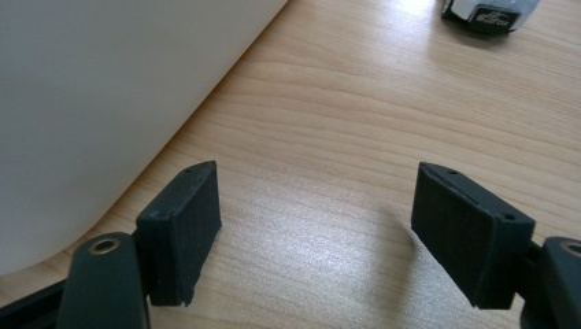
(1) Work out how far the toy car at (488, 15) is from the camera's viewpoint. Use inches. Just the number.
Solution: 6.1
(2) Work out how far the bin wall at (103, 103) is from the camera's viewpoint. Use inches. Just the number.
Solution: 3.4
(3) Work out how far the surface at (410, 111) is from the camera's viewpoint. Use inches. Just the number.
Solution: 5.4
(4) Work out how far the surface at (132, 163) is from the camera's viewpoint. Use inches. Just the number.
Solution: 4.0
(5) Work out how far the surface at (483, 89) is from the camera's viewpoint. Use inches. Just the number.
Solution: 5.9
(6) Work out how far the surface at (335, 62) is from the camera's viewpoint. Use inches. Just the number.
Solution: 6.0
